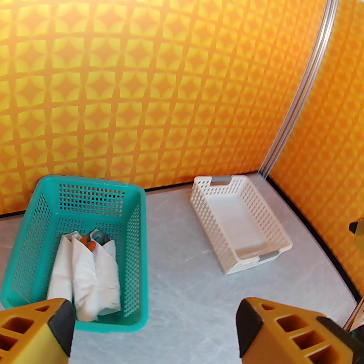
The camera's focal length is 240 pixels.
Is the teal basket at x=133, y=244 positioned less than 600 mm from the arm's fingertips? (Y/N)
Y
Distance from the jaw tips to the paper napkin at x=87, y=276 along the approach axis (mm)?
268 mm or so.
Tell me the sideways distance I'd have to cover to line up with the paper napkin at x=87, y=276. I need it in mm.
From here, 108 mm to the left.
